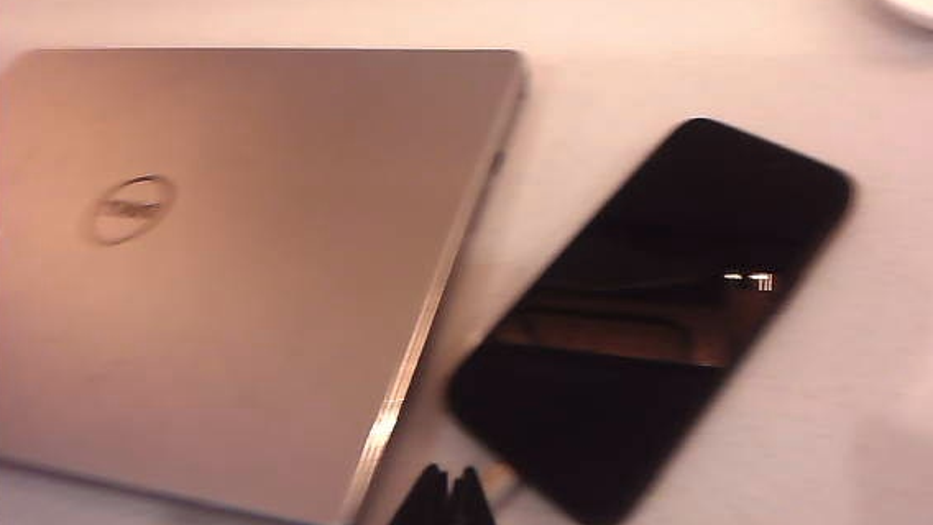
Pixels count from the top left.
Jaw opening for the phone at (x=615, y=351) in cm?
7.9 cm.
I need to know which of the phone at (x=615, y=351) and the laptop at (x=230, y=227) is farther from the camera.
The laptop.
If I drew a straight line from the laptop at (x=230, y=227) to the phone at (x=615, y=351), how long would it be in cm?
17.5 cm.
